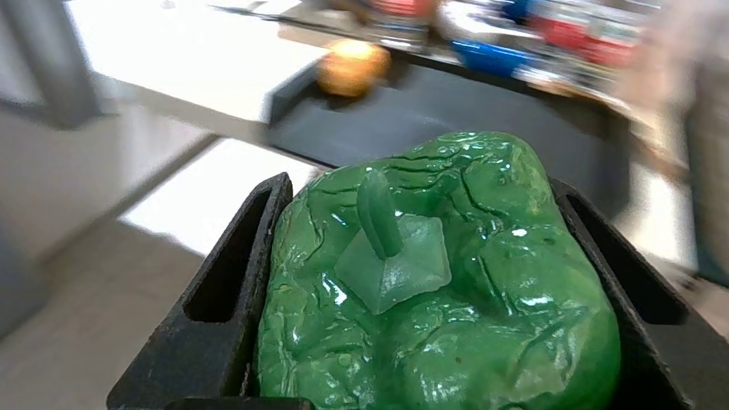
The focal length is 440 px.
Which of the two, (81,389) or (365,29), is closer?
(365,29)

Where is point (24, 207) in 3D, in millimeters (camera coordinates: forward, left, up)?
(1201, 898, -5)

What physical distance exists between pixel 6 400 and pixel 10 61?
909 mm

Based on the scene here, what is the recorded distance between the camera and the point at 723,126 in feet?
2.03

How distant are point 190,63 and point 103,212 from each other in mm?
1012

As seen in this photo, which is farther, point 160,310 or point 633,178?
point 160,310

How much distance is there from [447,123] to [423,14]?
240 millimetres

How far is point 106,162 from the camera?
1377 millimetres

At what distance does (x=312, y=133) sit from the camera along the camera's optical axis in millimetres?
518

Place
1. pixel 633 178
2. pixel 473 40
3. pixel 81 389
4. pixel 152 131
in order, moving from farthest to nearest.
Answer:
pixel 152 131 → pixel 81 389 → pixel 473 40 → pixel 633 178

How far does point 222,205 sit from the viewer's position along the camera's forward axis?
1.61 meters

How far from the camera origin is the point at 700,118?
25.20 inches

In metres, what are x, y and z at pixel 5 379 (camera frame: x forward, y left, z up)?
(1.097, 0.863, -0.420)

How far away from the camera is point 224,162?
1786mm

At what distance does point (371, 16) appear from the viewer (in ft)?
2.38

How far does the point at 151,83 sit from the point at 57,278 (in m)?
1.04

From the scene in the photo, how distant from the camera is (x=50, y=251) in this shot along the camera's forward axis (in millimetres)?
1322
